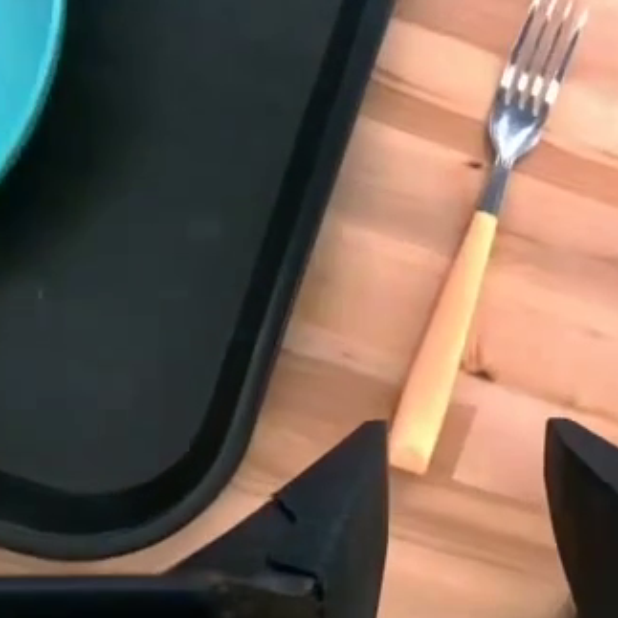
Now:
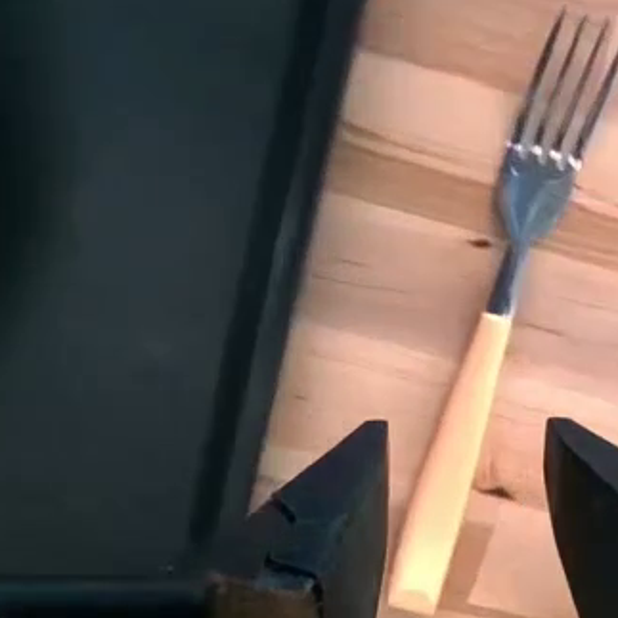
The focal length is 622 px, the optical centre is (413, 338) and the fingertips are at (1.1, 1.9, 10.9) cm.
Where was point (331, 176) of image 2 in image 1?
[364, 106]
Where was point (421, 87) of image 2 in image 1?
[430, 45]
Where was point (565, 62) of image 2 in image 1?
[538, 36]
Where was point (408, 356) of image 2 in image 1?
[414, 250]
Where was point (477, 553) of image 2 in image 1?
[462, 432]
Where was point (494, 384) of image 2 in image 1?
[481, 278]
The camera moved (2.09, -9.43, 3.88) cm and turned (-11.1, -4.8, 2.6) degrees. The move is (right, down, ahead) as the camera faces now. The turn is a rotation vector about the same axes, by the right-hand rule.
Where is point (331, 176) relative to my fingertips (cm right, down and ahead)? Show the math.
Match in image 1: (364, 106)
Lens distortion: small
With the camera's turn undone = (364, 106) rotated by (11.1, 4.8, -2.6) degrees = (400, -41)
Disparity in y = -41 - 176 = -217 px
Pixels from centre = -41 - 338 = -379 px
Depth = (focal length × move down - pixels from centre × move ahead) / disparity = (622 × (-9.43) - (-379) × 3.88) / (-217) = (-5865.46 - (-1470.52)) / (-217) = -4394.94 / (-217) = 20.3 cm
Right of the camera = (x - centre x) × depth / focal length = (331 - 413) × 20.3 / 622 = -2.7 cm
Down from the camera = (y - centre y) × depth / focal length = (176 - 338) × 20.3 / 622 = -5.3 cm
Offset = (right, down, depth) - fingertips = (-2.7, -5.3, 20.3) - (1.1, 1.9, 10.9) = (-3.8, -7.2, 9.4) cm
Between the fingers? no
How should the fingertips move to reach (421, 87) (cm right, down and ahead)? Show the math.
Match in image 1: (430, 45)
Lens distortion: small
With the camera's turn undone = (430, 45) rotated by (11.1, 4.8, -2.6) degrees = (470, -123)
Disparity in y = -123 - 87 = -210 px
Pixels from centre = -123 - 338 = -461 px
Depth = (focal length × move down - pixels from centre × move ahead) / disparity = (622 × (-9.43) - (-461) × 3.88) / (-210) = (-5865.46 - (-1788.68)) / (-210) = -4076.78 / (-210) = 19.4 cm
Right of the camera = (x - centre x) × depth / focal length = (421 - 413) × 19.4 / 622 = 0.2 cm
Down from the camera = (y - centre y) × depth / focal length = (87 - 338) × 19.4 / 622 = -7.8 cm
Offset = (right, down, depth) - fingertips = (0.2, -7.8, 19.4) - (1.1, 1.9, 10.9) = (-0.9, -9.7, 8.5) cm
Between the fingers? no
